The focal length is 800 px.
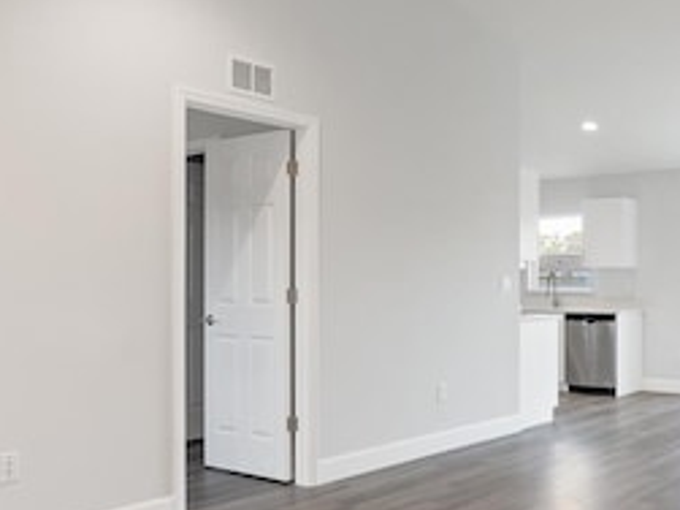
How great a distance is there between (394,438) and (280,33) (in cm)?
250

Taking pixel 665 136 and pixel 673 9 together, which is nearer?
pixel 673 9

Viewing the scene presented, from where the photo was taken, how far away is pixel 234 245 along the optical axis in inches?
205

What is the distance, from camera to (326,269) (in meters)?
4.81

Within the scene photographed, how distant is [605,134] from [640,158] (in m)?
0.84

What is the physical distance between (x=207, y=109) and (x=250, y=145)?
27.6 inches

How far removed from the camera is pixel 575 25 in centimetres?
559

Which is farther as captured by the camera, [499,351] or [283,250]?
[499,351]

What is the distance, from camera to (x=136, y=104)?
4092mm

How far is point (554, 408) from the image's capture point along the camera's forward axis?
678 cm

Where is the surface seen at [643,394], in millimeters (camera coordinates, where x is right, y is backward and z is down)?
(3304, -8206, 1524)

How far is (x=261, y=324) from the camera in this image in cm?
497

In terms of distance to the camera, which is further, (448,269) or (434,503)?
(448,269)

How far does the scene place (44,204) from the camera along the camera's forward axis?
380cm

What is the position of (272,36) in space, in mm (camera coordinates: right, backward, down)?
(-316, -4631, -1176)

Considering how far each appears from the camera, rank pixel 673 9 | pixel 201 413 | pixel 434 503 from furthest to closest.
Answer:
pixel 201 413
pixel 673 9
pixel 434 503

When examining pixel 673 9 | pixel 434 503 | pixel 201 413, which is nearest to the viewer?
pixel 434 503

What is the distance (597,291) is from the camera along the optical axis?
30.3 feet

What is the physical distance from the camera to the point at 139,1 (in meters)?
4.13

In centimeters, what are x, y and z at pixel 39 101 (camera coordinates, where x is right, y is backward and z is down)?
(-119, -380, -63)

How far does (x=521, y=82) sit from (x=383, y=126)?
7.03 feet

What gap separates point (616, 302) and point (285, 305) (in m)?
5.43

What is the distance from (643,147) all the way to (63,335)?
6.11 metres
